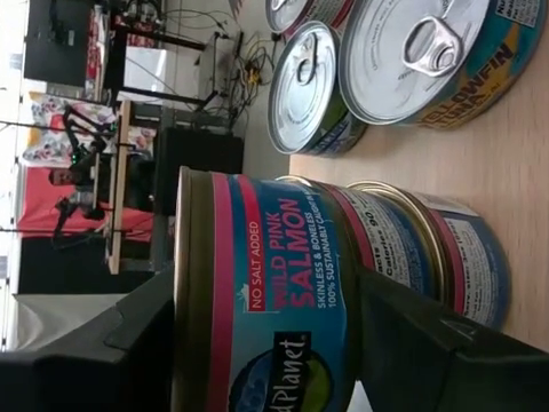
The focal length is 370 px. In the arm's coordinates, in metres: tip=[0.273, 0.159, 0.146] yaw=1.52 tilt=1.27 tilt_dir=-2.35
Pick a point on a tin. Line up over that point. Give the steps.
Tin: at (476, 286)
Going straight down, the gripper lands at: (458, 287)
Error right in the picture ≈ 0.004 m
Error up in the picture ≈ 0.000 m
Picture right, in the arm's axes = (cos(yaw), sin(yaw)) = (cos(1.52), sin(1.52)) = (0.051, 0.999)
Picture up, in the arm's axes = (-sin(yaw), cos(yaw)) = (-0.999, 0.051)
Move = error right * picture right + error up * picture up = 0.004 * (0.051, 0.999) + 0.000 * (-0.999, 0.051) = (0.000, 0.004) m
Target = tip + move = (0.273, 0.159) + (0.000, 0.004) = (0.273, 0.163) m
Distance to move = sqrt(0.000^2 + 0.004^2) = 0.004 m
Lined up already (within 0.02 m)? 0.004 < 0.02, so yes
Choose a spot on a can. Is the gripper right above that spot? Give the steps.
Can: at (436, 55)
Going straight down, the gripper lands at: (458, 287)
Error right in the picture ≈ 0.017 m (measured in the arm's xy plane; from this camera angle, the point appears left of the landing spot)
Error up in the picture ≈ 0.092 m
Picture right, in the arm's axes = (cos(yaw), sin(yaw)) = (cos(1.52), sin(1.52)) = (0.051, 0.999)
Picture up, in the arm's axes = (-sin(yaw), cos(yaw)) = (-0.999, 0.051)
Move = error right * picture right + error up * picture up = 0.017 * (0.051, 0.999) + 0.092 * (-0.999, 0.051) = (-0.091, 0.022) m
Target = tip + move = (0.273, 0.159) + (-0.091, 0.022) = (0.182, 0.181) m
Distance to move = sqrt((-0.091)^2 + 0.022^2) = 0.094 m
Lined up (within 0.02 m)? 0.094 >= 0.02, so no
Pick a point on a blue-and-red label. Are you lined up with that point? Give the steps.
Blue-and-red label: at (280, 331)
Going straight down, the gripper lands at: (458, 287)
Error right in the picture ≈ 0.023 m (measured in the arm's xy plane; from this camera angle, the point appears left of the landing spot)
Error up in the picture ≈ -0.017 m
Picture right, in the arm's axes = (cos(yaw), sin(yaw)) = (cos(1.52), sin(1.52)) = (0.051, 0.999)
Picture up, in the arm's axes = (-sin(yaw), cos(yaw)) = (-0.999, 0.051)
Move = error right * picture right + error up * picture up = 0.023 * (0.051, 0.999) + (-0.017) * (-0.999, 0.051) = (0.018, 0.022) m
Target = tip + move = (0.273, 0.159) + (0.018, 0.022) = (0.291, 0.181) m
Distance to move = sqrt(0.018^2 + 0.022^2) = 0.028 m
Lined up (within 0.02 m)? 0.028 >= 0.02, so no
